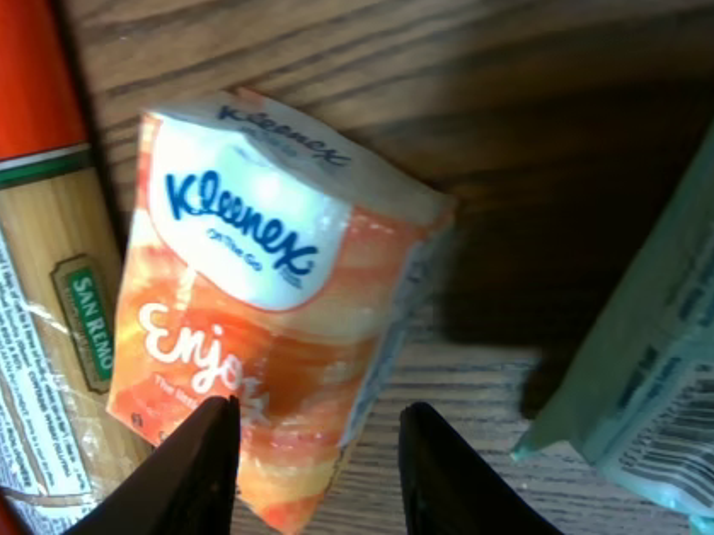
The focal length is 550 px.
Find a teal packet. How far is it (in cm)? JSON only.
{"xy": [708, 404], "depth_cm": 7.2}
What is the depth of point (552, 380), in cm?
10.3
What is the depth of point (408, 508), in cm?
8.8
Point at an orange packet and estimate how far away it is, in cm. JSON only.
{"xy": [287, 230], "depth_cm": 8.9}
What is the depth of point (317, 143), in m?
0.100
